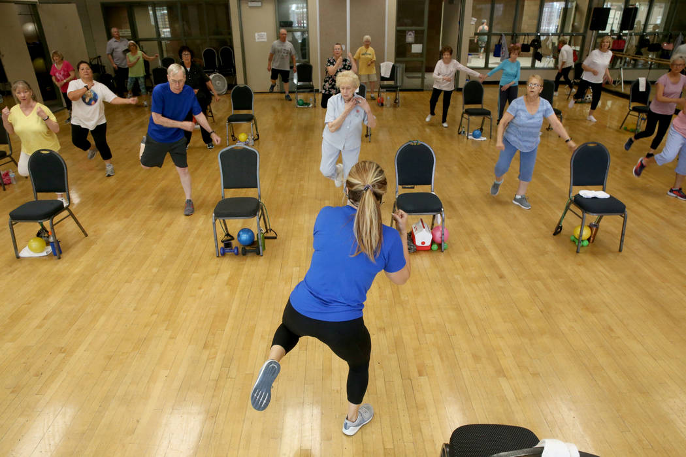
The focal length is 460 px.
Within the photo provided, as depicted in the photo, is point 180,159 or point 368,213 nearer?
point 368,213

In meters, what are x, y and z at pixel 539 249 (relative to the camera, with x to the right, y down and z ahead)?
(2.00, 0.22, 4.62)

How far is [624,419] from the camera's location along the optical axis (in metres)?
2.73

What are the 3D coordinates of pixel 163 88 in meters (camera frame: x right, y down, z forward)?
(-1.89, -1.48, 4.81)

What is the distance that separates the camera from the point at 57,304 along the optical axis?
382cm

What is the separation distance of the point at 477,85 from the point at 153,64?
9.57 metres

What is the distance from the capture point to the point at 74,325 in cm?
357

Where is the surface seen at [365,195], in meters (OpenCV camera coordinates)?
(0.10, -0.14, 1.97)

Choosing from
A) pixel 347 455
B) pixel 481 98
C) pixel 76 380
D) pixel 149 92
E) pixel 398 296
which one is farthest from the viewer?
pixel 149 92

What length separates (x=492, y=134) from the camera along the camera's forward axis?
28.8 feet

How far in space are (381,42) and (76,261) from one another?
10045 mm

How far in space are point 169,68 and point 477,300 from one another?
3.82 m

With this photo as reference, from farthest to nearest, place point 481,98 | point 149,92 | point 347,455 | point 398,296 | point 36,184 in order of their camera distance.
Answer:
point 149,92 > point 481,98 > point 36,184 > point 398,296 > point 347,455

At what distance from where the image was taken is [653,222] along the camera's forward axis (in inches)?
203

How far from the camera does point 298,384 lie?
3.01 metres

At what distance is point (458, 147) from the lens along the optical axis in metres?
7.88

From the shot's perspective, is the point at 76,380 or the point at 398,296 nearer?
the point at 76,380

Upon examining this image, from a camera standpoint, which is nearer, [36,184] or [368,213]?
[368,213]

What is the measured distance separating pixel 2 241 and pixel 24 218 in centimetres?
91

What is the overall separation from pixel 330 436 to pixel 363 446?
0.66ft

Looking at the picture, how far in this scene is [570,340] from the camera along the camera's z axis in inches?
133

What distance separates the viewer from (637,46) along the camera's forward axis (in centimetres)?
1317

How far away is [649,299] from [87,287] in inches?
191
